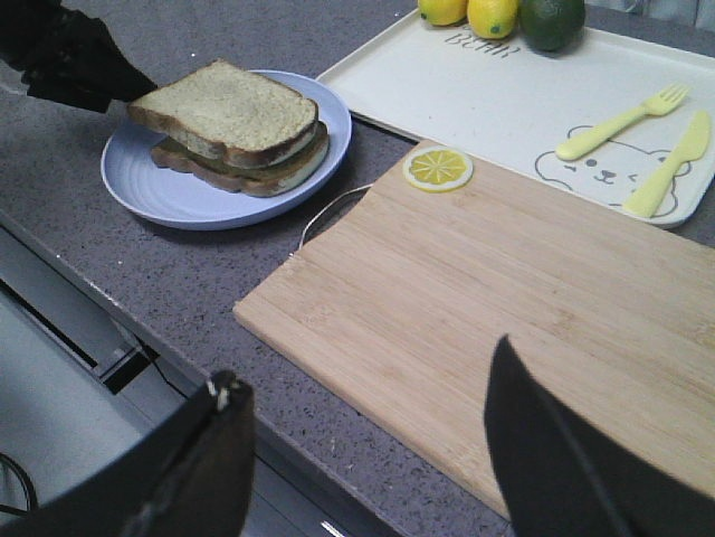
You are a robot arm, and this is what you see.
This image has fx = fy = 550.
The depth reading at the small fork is 52 centimetres.
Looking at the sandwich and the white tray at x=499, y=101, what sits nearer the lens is the sandwich.
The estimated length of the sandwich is 16 centimetres.
